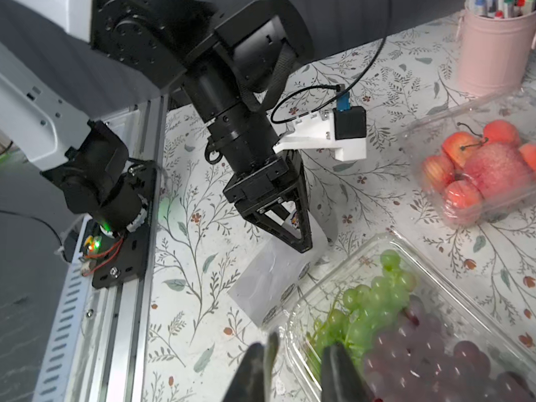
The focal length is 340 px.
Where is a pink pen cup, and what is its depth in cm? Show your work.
Pixel: (499, 44)
Endpoints: (499, 19), (505, 90)
Apparent span = √((505 − 499)² + (90 − 19)²) = 71 px
Physical span ≈ 10.2 cm
Distance = focal length × physical span / apparent span = 340 × 10.2 / 71 = 48.8 cm
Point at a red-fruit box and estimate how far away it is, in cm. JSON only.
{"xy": [513, 146], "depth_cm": 40.0}
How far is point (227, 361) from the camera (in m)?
0.352
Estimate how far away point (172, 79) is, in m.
0.273
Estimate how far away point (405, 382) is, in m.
0.253
